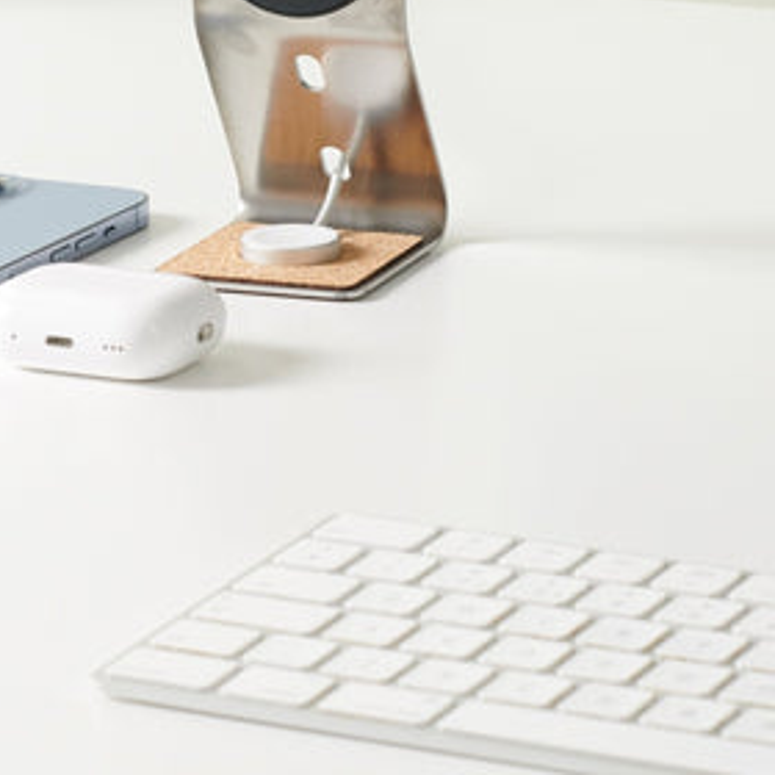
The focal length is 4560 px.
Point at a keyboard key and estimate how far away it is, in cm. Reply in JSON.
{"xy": [386, 704], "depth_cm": 89.3}
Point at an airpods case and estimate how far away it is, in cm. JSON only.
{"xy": [103, 322], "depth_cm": 107.3}
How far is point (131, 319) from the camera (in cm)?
106.9
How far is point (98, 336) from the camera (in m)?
1.07
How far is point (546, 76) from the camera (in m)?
1.35
